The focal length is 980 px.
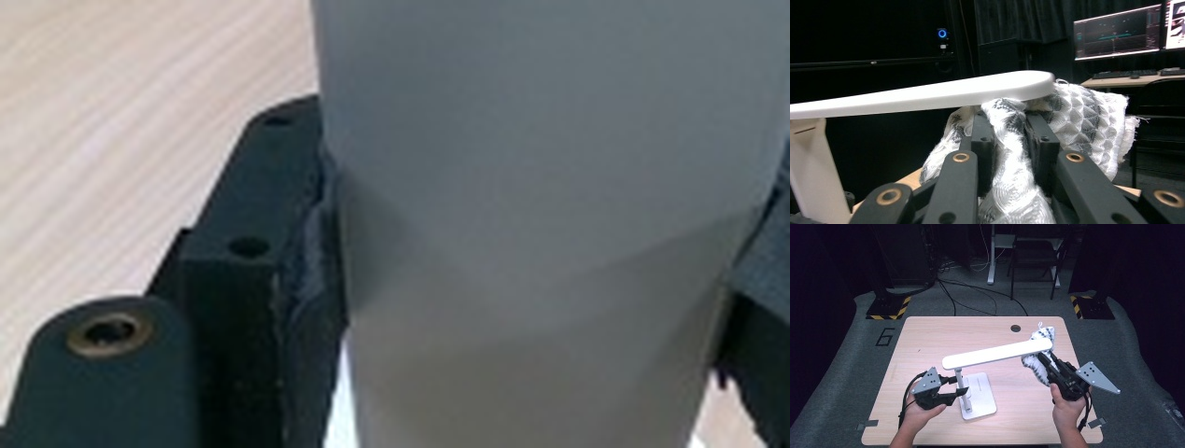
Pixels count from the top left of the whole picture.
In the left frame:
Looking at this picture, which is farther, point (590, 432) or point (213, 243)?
point (590, 432)

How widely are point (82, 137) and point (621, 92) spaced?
0.348m

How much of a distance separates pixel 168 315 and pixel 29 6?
1.413ft

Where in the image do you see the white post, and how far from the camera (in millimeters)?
(572,42), 74 millimeters

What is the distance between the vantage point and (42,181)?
1.233 ft

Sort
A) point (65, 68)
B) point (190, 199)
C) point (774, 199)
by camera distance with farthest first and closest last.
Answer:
point (65, 68), point (190, 199), point (774, 199)

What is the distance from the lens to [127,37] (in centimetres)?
44.0

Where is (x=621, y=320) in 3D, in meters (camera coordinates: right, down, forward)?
(0.022, 0.009, 0.093)

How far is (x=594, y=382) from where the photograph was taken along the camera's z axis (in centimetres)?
9.9

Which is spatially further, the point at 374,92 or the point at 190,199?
the point at 190,199

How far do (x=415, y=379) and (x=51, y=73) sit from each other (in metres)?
0.361

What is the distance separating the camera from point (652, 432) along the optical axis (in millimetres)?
103

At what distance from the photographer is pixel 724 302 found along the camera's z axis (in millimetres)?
90

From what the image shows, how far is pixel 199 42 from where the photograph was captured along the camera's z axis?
0.436 metres

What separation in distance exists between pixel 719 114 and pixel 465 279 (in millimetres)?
29

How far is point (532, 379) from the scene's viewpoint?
0.329 feet

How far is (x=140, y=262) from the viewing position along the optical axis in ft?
1.129

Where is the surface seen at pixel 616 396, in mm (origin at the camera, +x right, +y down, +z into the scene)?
(23, 17, 100)
